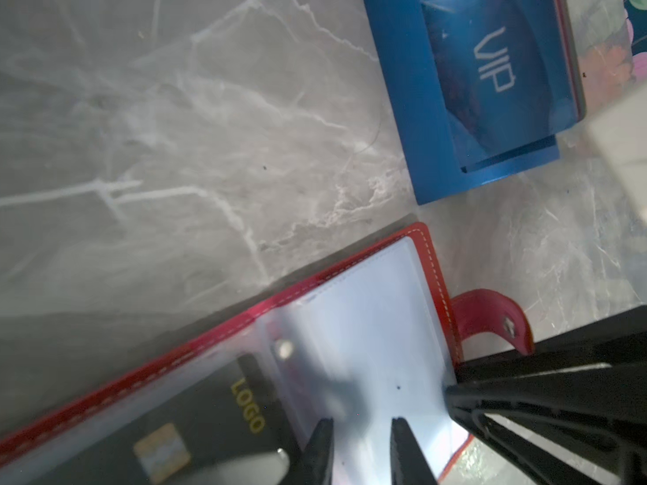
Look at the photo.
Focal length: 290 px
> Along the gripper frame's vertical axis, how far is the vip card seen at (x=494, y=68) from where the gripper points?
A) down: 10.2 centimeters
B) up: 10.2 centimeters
B)
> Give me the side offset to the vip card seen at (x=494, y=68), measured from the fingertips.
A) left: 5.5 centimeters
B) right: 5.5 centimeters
B)
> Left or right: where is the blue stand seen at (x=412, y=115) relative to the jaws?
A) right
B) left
A)
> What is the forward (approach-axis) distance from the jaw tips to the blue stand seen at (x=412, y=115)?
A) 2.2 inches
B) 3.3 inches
B)
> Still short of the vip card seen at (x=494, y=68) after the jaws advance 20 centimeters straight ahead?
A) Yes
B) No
B)
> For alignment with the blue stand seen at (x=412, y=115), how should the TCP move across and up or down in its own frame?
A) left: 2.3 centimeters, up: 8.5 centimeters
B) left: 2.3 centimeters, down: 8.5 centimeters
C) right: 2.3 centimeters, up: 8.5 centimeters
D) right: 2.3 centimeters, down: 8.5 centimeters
C)
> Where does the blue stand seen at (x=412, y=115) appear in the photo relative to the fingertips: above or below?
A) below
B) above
B)
